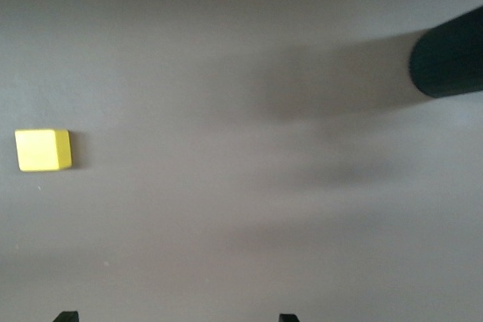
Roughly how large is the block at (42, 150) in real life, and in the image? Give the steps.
Actual size ≈ 6.6 cm
Opposite edges: (17, 150), (71, 150)
Apparent size = 71 - 17 = 54 px
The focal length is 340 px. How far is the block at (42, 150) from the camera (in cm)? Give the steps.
Distance = focal length · actual size / apparent size = 340 · 6.6 / 54 = 41.6 cm
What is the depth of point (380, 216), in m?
0.505
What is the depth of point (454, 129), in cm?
48.5
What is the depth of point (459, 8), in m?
0.454
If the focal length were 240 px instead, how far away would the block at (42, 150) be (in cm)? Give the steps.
Distance = focal length · actual size / apparent size = 240 · 6.6 / 54 = 29.3 cm
